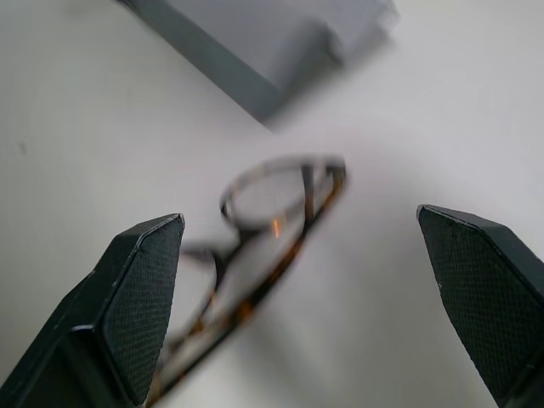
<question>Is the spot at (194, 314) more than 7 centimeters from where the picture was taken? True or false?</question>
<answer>True.</answer>
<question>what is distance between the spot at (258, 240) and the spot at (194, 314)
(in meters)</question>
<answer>0.040 meters.</answer>
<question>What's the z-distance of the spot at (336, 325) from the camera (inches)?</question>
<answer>5.1 inches.</answer>
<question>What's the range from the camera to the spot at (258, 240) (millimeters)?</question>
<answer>149 millimeters.</answer>
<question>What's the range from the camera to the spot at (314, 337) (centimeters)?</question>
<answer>12.8 centimeters.</answer>
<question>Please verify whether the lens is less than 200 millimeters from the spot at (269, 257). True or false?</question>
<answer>True.</answer>
